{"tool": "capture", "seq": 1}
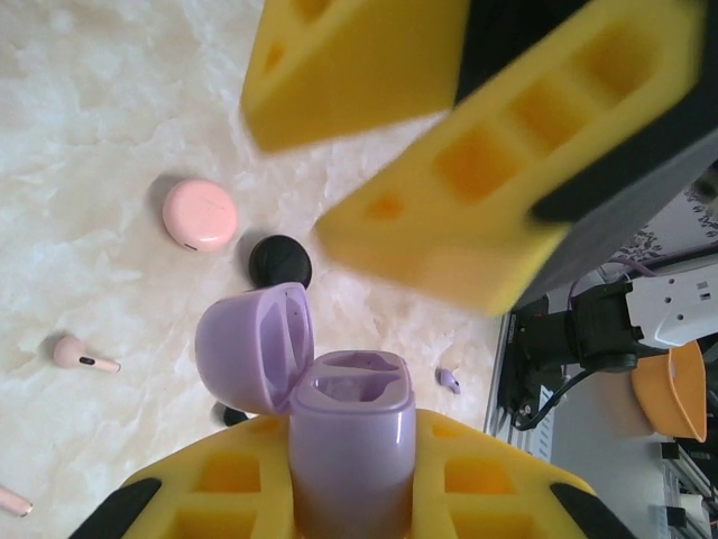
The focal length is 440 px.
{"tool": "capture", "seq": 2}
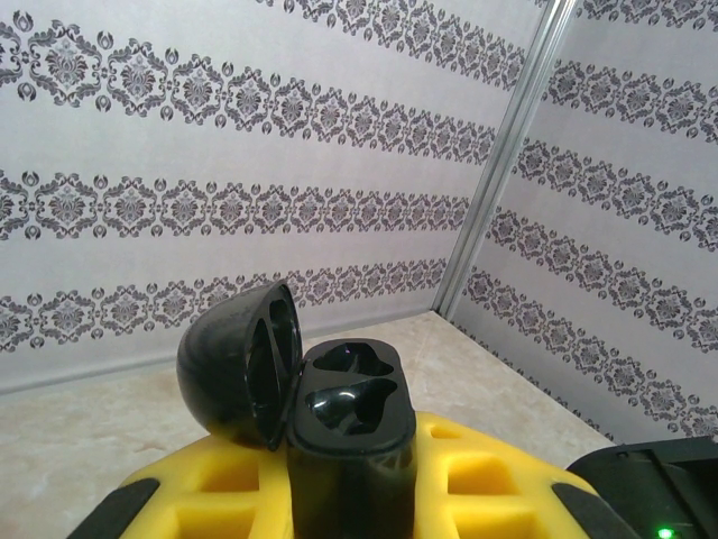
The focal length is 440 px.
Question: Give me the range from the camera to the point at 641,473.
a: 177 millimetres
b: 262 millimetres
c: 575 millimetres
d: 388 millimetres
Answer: a: 177 millimetres

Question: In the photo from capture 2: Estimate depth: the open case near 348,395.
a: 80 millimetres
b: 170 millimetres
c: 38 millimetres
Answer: a: 80 millimetres

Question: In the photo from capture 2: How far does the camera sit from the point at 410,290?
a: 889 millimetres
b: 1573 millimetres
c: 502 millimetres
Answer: a: 889 millimetres

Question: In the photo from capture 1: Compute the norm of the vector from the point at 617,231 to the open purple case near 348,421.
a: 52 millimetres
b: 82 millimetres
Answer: a: 52 millimetres

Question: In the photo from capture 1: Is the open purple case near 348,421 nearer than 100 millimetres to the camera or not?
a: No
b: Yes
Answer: b: Yes

